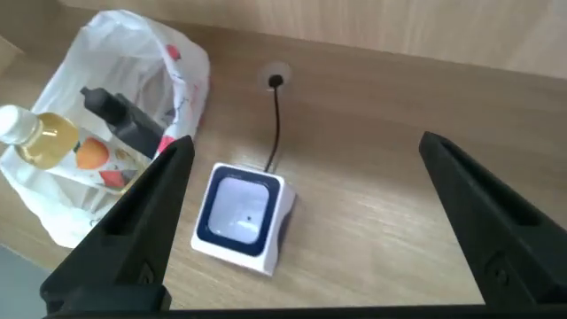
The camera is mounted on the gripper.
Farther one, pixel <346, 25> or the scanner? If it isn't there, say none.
pixel <346, 25>
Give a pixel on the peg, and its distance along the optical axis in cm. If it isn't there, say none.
none
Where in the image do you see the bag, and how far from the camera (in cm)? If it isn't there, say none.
<53, 213>, 37.5 cm
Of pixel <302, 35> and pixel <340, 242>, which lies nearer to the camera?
pixel <340, 242>
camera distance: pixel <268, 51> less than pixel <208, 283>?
Nope
